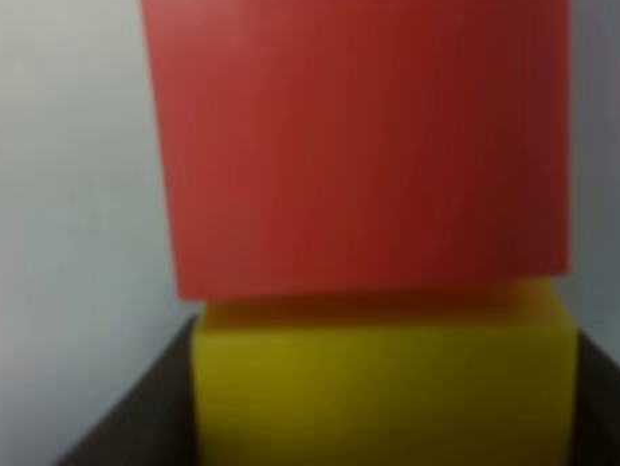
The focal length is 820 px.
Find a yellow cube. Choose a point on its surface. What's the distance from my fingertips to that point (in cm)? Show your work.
Where the fingertips would meet: pixel (355, 348), depth ≈ 12.0 cm
Yellow cube: pixel (383, 379), depth ≈ 9.1 cm
Ahead = object depth - fingertip depth = 9.1 - 12.0 = -2.9 cm
Right of the fingertips ≈ 0.3 cm
Down from the fingertips ≈ -0.4 cm
Straight-line distance = √(ahead² + right² + down²) = √((-2.9)² + 0.3² + (-0.4)²) = 2.9 cm
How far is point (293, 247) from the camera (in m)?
0.08
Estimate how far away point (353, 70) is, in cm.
7.8
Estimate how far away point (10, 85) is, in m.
0.11
